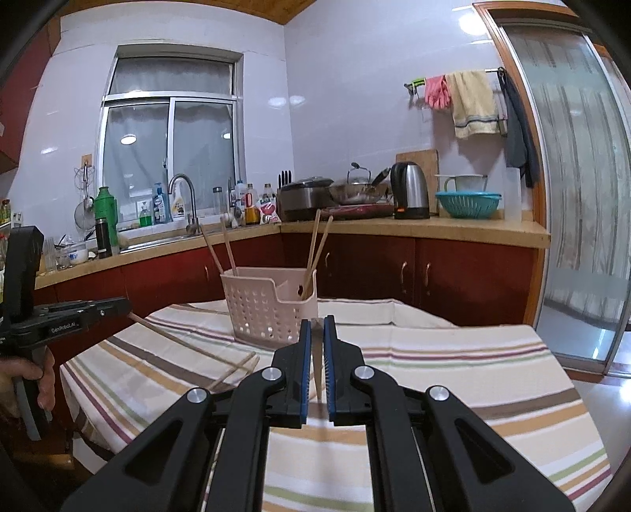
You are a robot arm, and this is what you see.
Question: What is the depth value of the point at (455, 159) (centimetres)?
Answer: Maybe 98.6 centimetres.

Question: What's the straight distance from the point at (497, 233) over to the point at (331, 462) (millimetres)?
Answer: roughly 615 millimetres

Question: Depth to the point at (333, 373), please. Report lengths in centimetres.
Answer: Its depth is about 8.5 centimetres.

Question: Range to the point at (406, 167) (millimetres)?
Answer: Somewhere near 820 millimetres.

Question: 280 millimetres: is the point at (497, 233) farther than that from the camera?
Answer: yes

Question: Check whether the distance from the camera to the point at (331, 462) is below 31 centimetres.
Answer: yes

